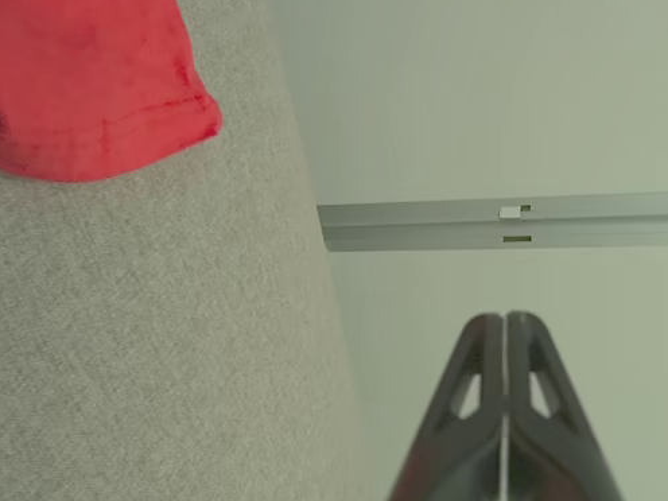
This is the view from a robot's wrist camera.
- Of the point at (73, 296) and the point at (177, 432), which lies nearer to the camera?
- The point at (73, 296).
- Of the point at (117, 143) and the point at (485, 120), which lies nearer to the camera?
- The point at (117, 143).
- Would the point at (197, 108) be more than 10 centimetres from the camera in this shot? Reply YES or NO.
- YES.
- Are the camera and the point at (140, 295) separated by more than 10 centimetres? Reply YES or NO.
- YES.
